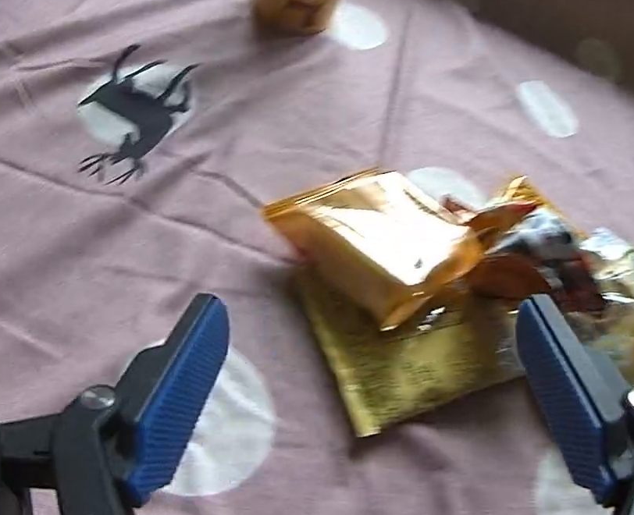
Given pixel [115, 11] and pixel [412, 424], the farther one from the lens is pixel [115, 11].
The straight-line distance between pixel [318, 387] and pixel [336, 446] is 1.1 inches.
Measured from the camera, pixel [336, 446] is 7.8 inches away.
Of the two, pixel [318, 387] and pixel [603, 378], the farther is pixel [318, 387].
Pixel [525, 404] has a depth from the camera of 9.0 inches.
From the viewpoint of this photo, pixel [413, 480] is 7.7 inches away.
